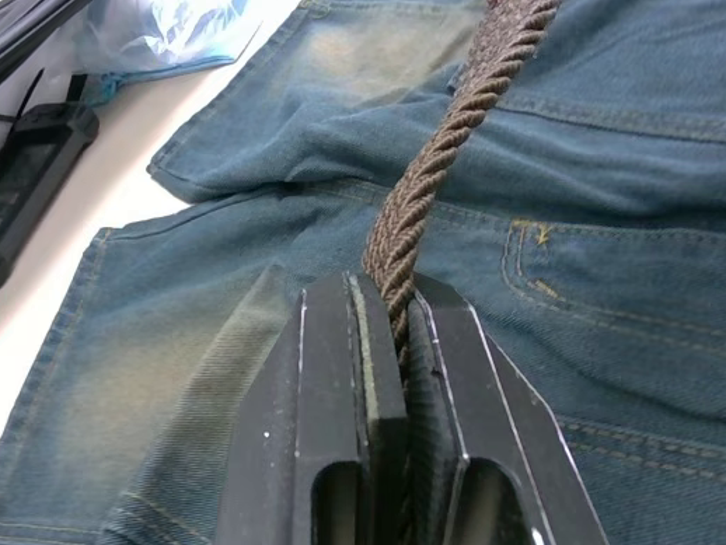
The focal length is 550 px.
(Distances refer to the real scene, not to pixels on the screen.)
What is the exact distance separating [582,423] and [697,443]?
33 mm

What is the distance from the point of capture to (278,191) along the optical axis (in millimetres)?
323

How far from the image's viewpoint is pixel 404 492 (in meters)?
0.067

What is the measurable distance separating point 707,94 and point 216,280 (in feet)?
0.839

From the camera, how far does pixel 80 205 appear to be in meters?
0.456

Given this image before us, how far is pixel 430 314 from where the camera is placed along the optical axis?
7.4 centimetres

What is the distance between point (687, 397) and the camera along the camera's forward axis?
0.582ft

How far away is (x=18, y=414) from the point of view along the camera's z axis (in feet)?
1.074

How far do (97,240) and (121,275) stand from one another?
0.051m

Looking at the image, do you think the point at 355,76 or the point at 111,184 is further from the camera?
the point at 111,184

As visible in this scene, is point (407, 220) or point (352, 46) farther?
point (352, 46)

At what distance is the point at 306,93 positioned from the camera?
38.0 cm

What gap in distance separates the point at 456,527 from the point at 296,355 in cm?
2.6

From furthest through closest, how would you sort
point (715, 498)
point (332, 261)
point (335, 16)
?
point (335, 16) → point (332, 261) → point (715, 498)

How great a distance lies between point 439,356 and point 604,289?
0.525 ft

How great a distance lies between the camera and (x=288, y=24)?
0.448 metres

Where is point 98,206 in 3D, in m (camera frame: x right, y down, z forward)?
(-0.213, -0.053, 0.439)

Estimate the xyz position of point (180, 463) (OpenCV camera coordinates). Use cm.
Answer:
(-8.3, 8.6, 24.9)

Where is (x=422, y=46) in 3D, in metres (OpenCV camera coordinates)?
(0.037, -0.144, 0.352)

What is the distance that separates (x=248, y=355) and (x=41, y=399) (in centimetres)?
15.4

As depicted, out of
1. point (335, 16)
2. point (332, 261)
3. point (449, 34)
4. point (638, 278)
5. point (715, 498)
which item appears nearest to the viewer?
point (715, 498)

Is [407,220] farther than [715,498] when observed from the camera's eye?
No

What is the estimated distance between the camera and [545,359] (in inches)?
8.02
